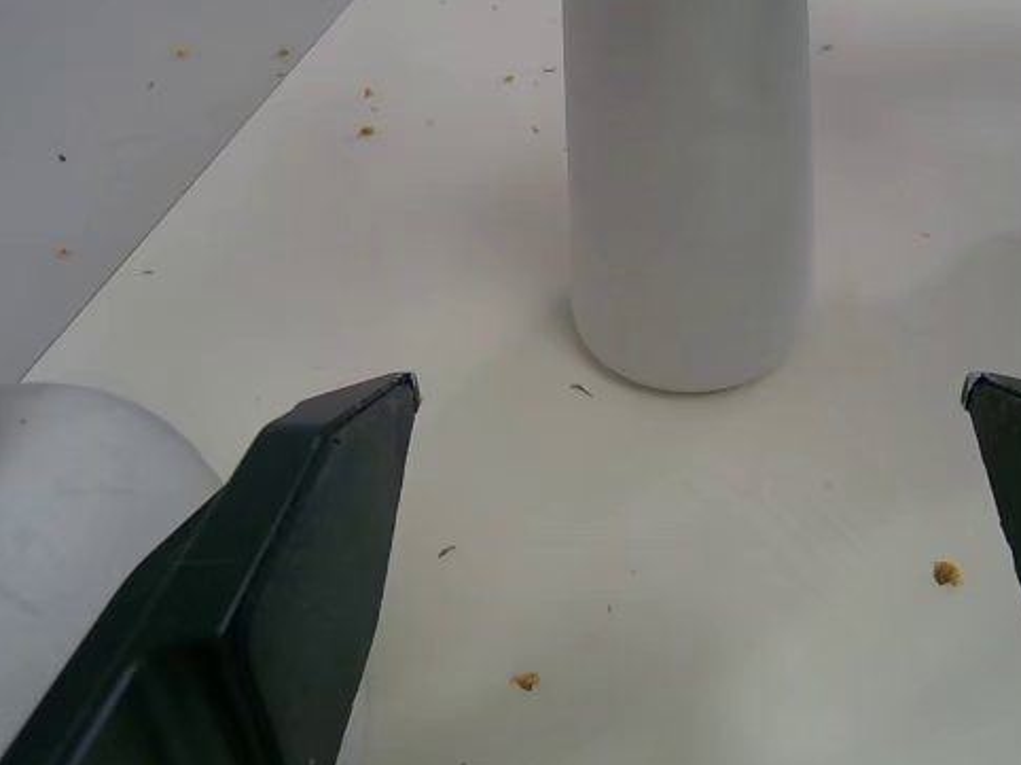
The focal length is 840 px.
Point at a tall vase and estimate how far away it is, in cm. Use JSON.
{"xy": [685, 34], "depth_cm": 18.9}
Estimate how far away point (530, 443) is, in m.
0.267
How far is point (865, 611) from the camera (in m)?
0.220
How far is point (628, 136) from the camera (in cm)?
20.8
